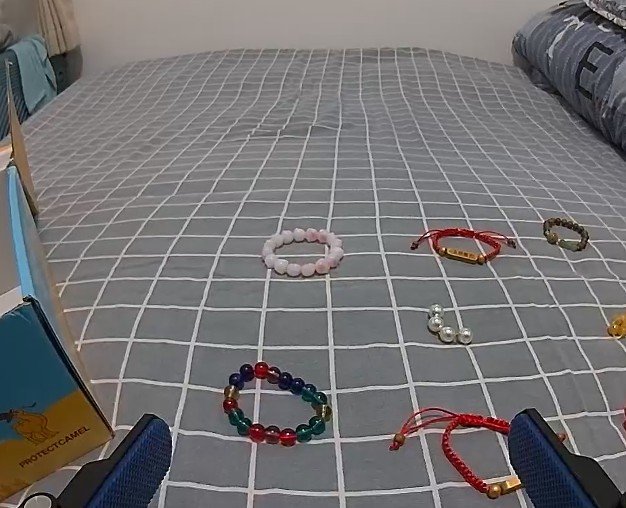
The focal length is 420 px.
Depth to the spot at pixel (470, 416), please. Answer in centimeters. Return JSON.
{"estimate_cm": 22.3}
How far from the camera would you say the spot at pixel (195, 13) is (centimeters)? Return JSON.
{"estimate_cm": 110.4}
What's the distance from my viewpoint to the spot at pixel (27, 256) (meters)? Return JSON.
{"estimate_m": 0.188}
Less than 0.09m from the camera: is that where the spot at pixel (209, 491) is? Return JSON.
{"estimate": false}
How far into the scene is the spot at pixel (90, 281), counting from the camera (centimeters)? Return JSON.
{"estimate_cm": 34.7}
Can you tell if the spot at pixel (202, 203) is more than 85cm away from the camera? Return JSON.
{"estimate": false}
